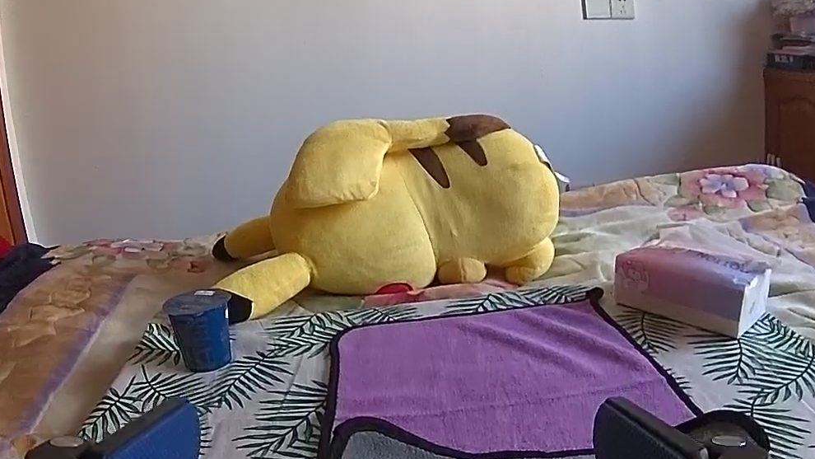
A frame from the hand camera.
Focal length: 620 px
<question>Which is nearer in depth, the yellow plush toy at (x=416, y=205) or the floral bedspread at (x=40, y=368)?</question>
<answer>The floral bedspread</answer>
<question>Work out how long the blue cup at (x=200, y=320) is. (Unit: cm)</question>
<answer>8.0 cm</answer>
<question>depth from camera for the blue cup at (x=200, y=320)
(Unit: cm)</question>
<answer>55.2 cm</answer>
